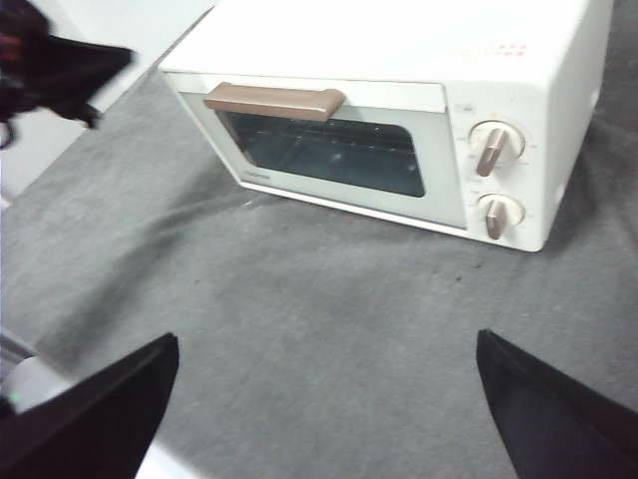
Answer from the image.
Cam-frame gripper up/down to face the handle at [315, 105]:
Up
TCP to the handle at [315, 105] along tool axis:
246 mm
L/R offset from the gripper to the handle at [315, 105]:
Left: 9 mm
